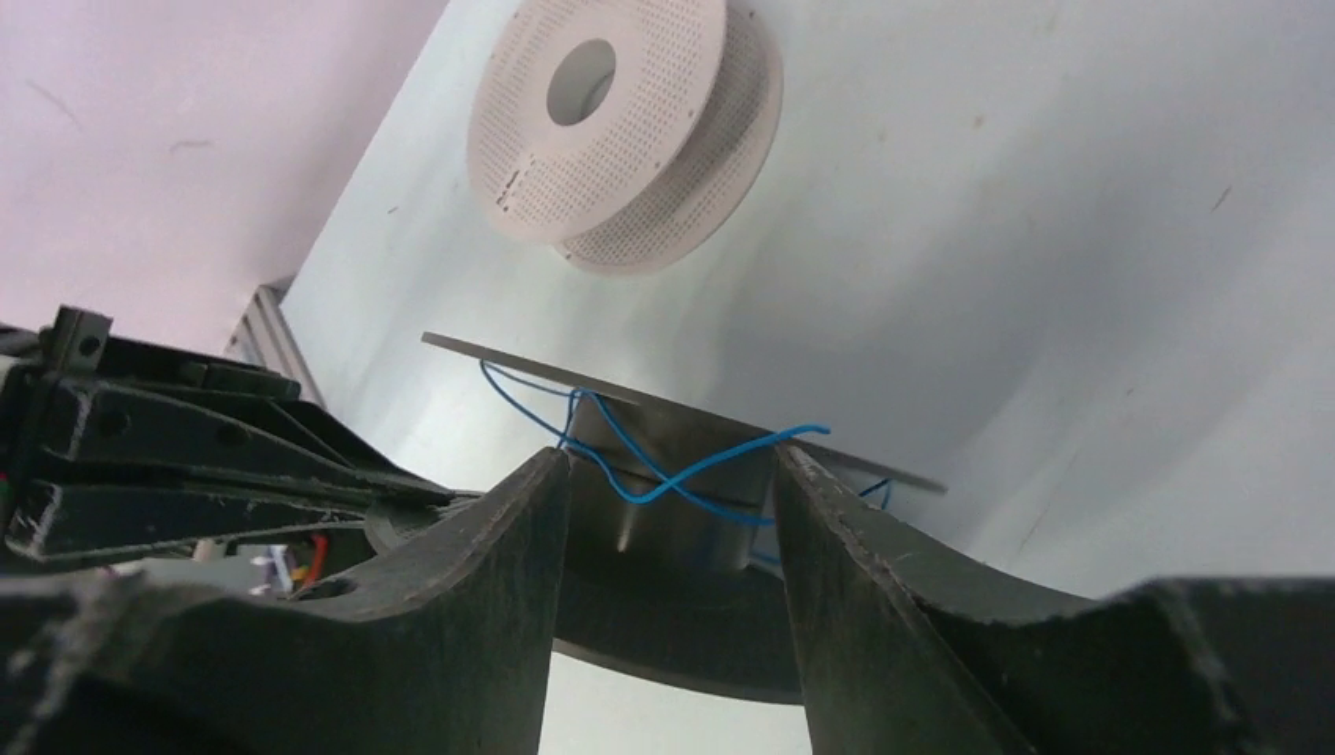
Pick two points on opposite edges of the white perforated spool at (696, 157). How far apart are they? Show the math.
Physical size: about 16.7 cm
Edges: (615, 273), (777, 44)
Apparent size = sqrt((777 - 615)^2 + (273 - 44)^2) = 281 px
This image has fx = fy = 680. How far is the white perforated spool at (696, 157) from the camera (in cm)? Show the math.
Distance from the camera = focal length * physical size / apparent size = 680 * 16.7 / 281 = 40.4 cm
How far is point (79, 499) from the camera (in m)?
0.187
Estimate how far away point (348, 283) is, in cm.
64.2
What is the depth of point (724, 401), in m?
0.372
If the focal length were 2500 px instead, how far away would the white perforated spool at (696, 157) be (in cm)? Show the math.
Distance from the camera = focal length * physical size / apparent size = 2500 * 16.7 / 281 = 148.6 cm
